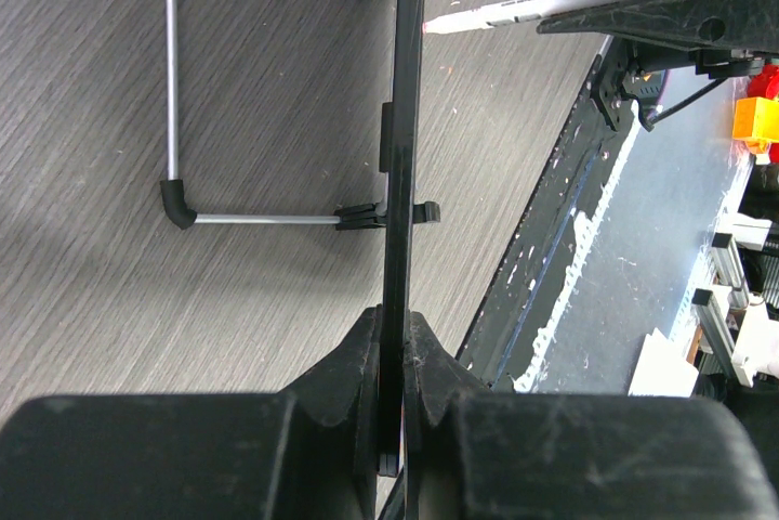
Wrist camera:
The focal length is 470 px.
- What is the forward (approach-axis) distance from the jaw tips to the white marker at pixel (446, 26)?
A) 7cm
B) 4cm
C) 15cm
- C) 15cm
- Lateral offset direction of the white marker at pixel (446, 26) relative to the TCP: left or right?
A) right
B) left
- A) right
